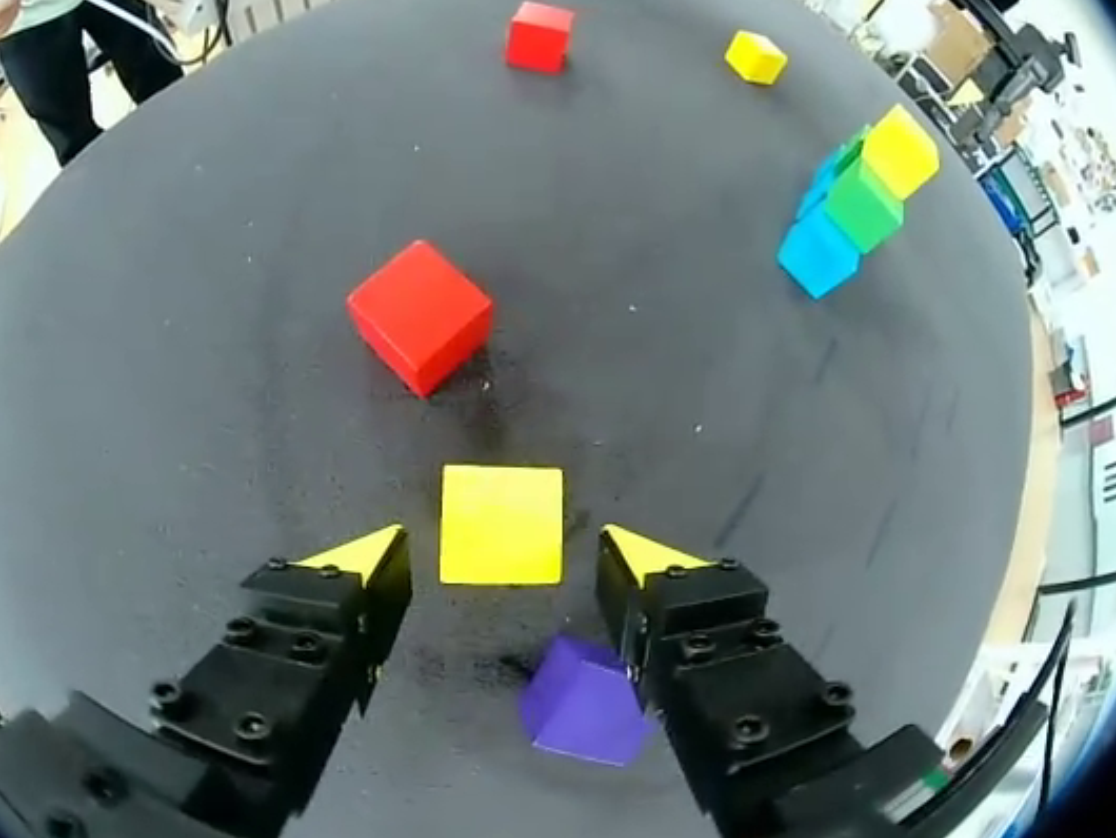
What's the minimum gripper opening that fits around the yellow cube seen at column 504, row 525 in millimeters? I'd put it at 30 mm.
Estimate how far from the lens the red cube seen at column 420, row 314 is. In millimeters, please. Somewhere near 118 mm.
